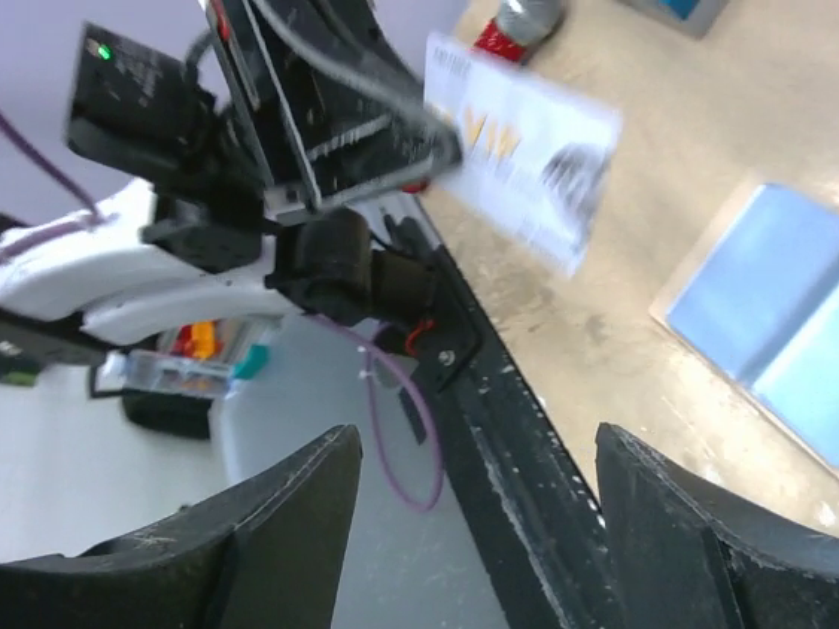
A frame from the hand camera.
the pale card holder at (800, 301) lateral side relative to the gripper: right
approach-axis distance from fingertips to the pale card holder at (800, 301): 5.2 in
